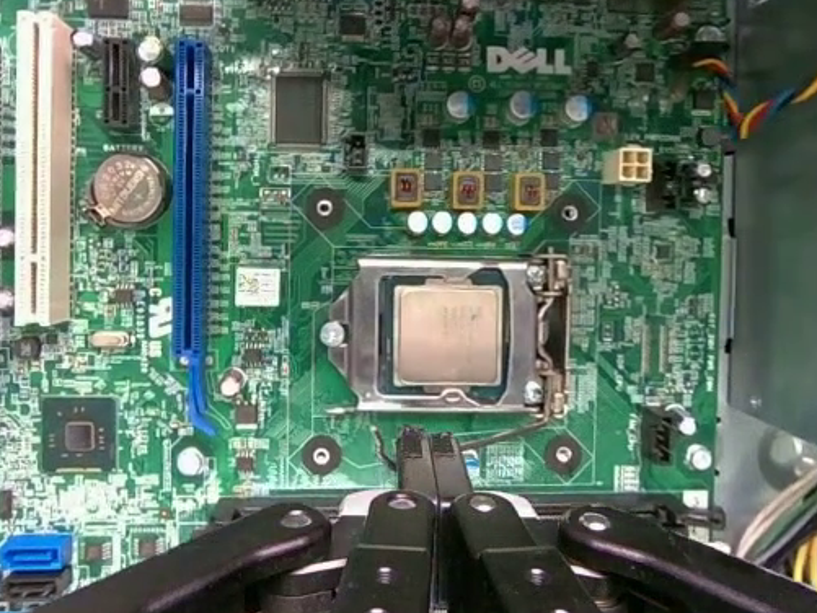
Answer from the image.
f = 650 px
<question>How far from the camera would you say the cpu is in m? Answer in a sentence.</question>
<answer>The distance between the lens and the cpu is 0.192 metres.</answer>
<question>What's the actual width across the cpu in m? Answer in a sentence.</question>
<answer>The width across the cpu works out to 0.032 metres.</answer>
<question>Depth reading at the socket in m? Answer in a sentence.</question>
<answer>From where the picture was taken, the socket is about 0.195 metres away.</answer>
